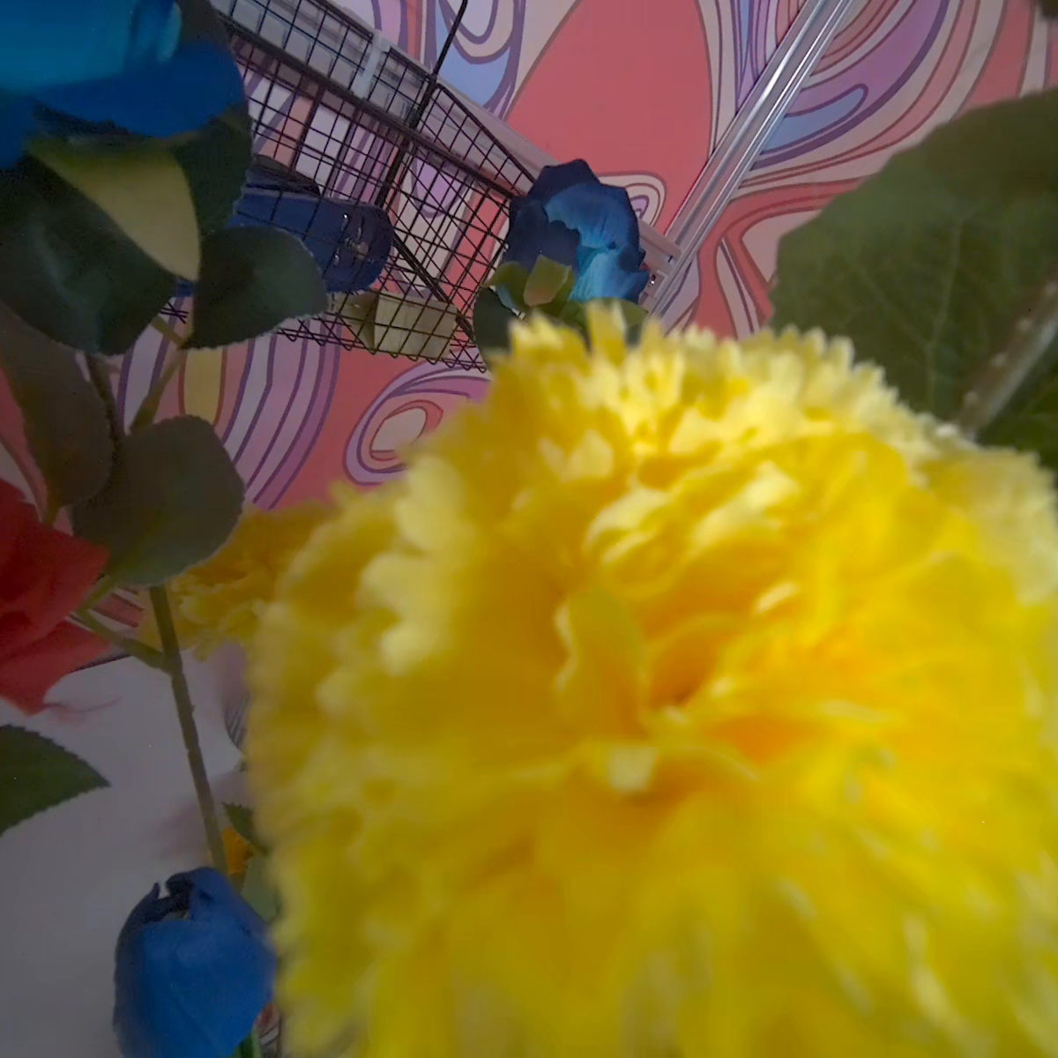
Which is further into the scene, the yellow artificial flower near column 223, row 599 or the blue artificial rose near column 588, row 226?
The blue artificial rose.
